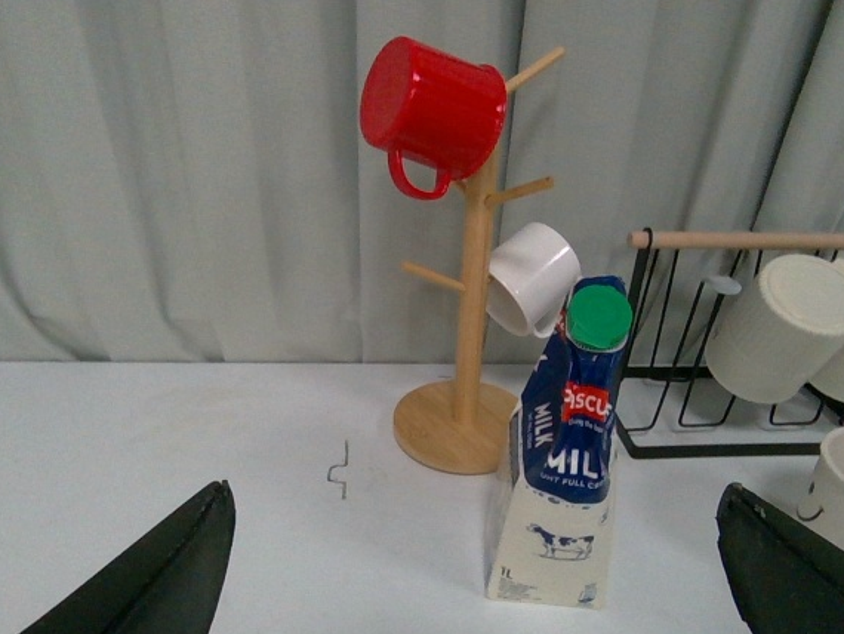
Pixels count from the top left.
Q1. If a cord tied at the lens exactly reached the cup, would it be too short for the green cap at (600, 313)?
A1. no

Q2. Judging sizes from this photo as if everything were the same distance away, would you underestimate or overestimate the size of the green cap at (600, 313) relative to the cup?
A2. overestimate

